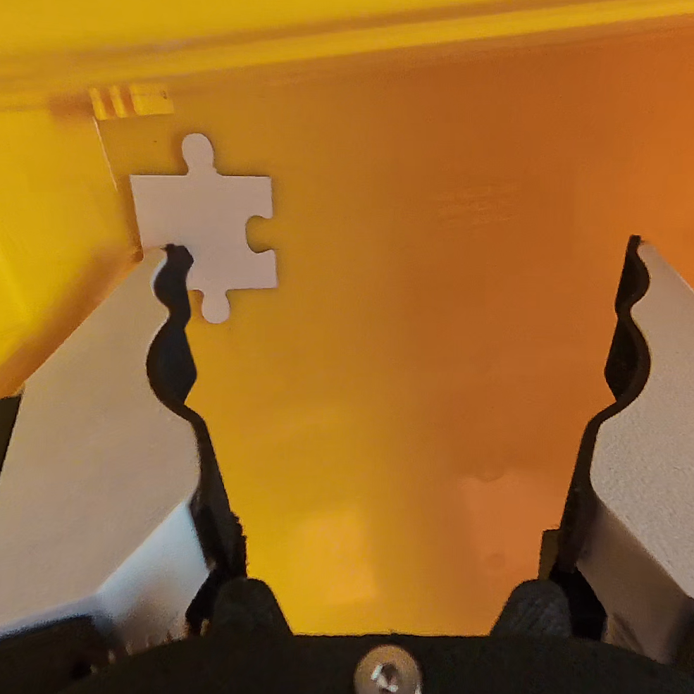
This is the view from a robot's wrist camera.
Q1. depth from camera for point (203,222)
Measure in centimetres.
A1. 14.9 centimetres.

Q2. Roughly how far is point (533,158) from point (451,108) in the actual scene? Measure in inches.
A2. 1.0 inches.

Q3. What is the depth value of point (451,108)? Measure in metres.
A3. 0.137 metres.

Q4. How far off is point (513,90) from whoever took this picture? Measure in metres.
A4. 0.136 metres.

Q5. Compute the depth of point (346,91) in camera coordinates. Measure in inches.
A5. 5.3 inches.

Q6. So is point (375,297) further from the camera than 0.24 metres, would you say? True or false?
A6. False.

